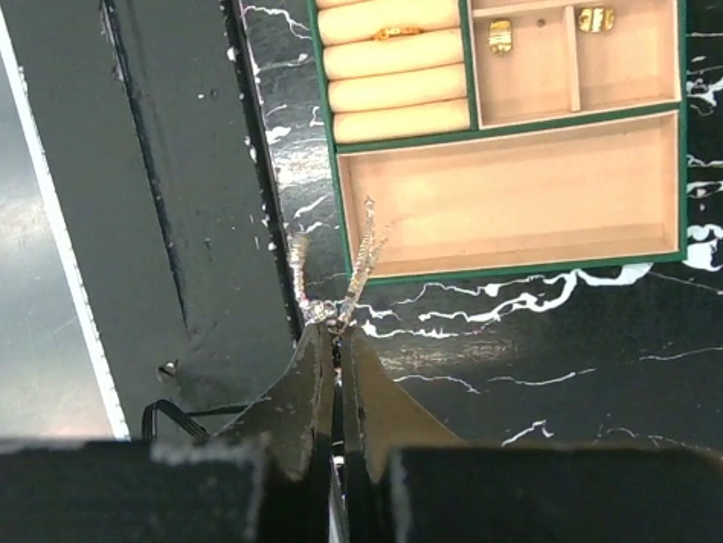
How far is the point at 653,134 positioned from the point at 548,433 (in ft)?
0.534

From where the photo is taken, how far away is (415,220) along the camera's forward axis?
30.1cm

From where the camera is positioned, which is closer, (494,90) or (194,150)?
(494,90)

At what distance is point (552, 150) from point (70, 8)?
0.251 m

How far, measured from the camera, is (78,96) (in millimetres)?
309

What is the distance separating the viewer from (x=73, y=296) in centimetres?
34.5

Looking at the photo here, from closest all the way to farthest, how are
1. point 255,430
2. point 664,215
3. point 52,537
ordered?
1. point 52,537
2. point 255,430
3. point 664,215

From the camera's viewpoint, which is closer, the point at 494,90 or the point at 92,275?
the point at 494,90

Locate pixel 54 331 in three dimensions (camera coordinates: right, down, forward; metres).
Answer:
(-0.185, 0.036, 0.354)

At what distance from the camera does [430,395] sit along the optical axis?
0.331 meters

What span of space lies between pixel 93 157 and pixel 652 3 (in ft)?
0.926

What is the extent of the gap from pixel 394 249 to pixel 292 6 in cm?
12.9

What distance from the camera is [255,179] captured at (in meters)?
0.310

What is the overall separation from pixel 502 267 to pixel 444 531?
26.0 centimetres

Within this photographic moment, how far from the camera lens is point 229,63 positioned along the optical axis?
0.294m

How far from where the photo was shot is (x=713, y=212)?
0.924 ft

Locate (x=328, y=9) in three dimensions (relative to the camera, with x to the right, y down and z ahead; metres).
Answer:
(-0.015, -0.117, 0.264)

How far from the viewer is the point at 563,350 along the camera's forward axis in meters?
0.312

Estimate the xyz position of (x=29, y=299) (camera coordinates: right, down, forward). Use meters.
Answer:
(-0.199, 0.017, 0.350)

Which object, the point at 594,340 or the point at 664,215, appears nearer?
the point at 664,215

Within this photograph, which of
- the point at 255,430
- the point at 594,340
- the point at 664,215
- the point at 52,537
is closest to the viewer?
the point at 52,537

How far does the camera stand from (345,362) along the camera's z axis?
11.7 centimetres

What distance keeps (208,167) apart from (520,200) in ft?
0.526
